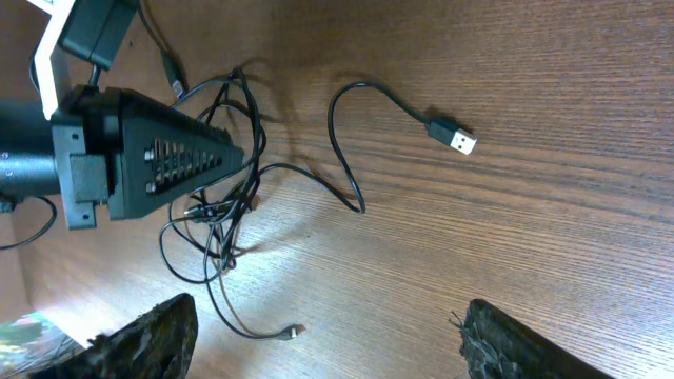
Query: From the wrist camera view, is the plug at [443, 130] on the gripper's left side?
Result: No
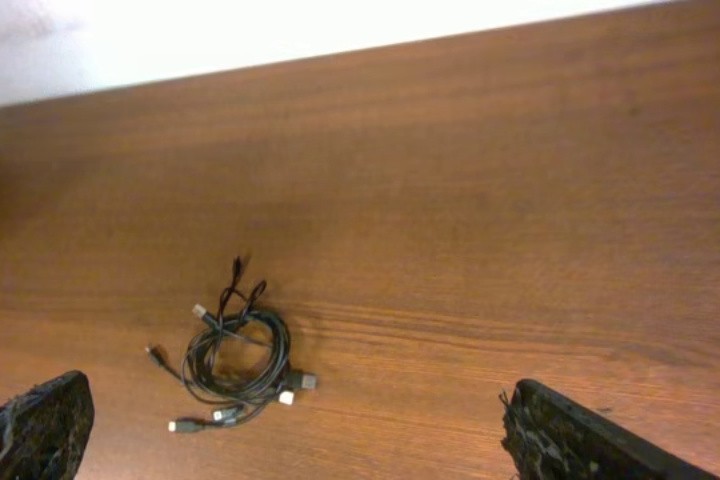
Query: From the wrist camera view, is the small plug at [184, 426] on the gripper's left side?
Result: Yes
